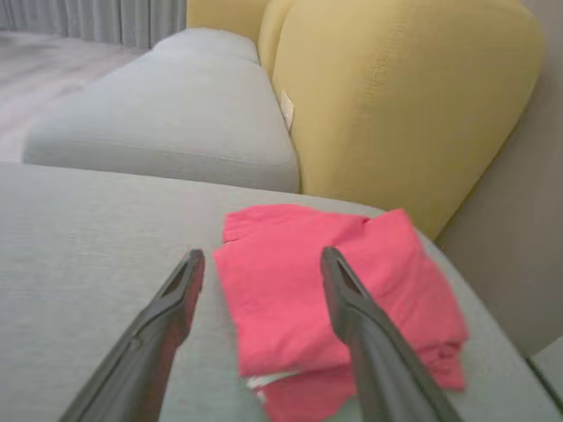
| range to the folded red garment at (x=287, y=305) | 19.6 centimeters |
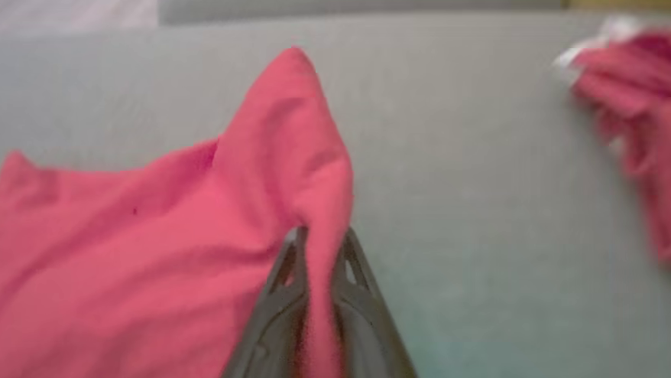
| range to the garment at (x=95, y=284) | 13.9 centimeters |
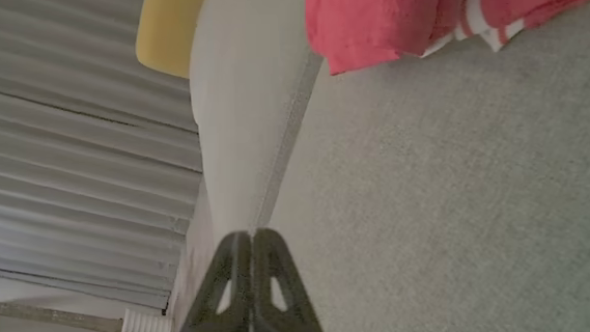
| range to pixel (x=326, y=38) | 29.0 centimeters |
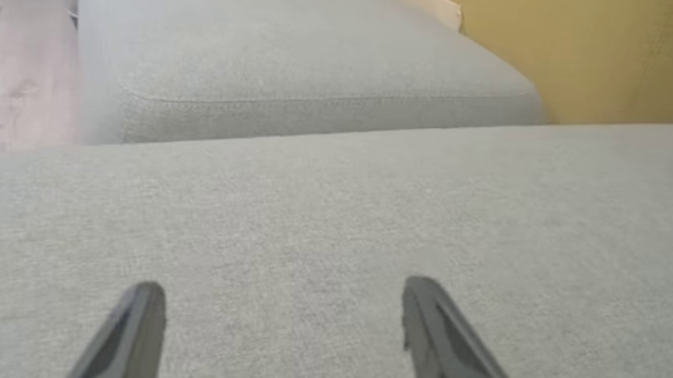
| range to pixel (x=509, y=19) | 94.8 centimeters |
